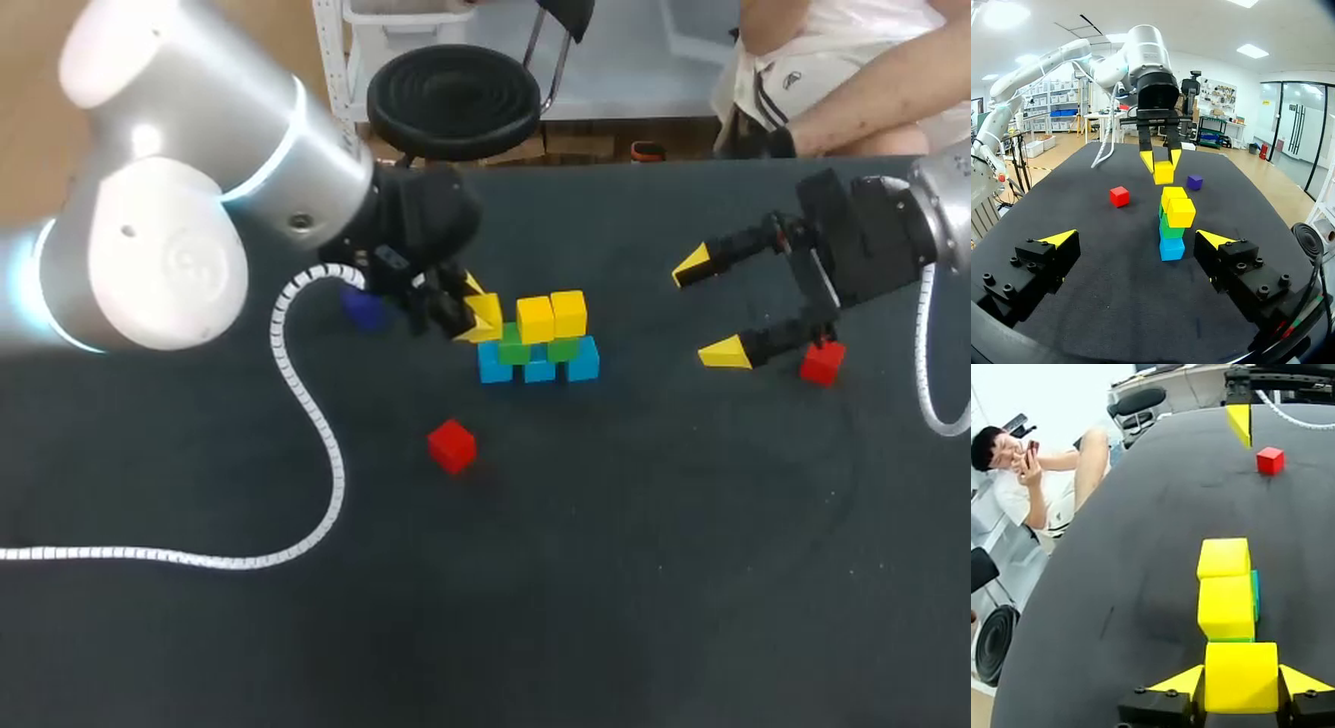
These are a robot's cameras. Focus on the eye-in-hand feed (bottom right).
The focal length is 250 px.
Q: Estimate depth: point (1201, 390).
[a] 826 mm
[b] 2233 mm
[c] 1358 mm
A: b
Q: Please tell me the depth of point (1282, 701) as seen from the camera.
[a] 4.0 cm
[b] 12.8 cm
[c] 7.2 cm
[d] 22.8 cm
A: c
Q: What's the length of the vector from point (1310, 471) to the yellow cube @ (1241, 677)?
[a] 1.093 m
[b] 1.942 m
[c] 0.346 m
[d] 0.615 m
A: c
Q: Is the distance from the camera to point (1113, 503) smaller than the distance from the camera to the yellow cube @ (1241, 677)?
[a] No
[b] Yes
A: a
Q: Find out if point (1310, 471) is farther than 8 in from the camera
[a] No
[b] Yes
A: b
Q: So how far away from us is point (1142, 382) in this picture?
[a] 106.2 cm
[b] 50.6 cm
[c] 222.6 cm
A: c
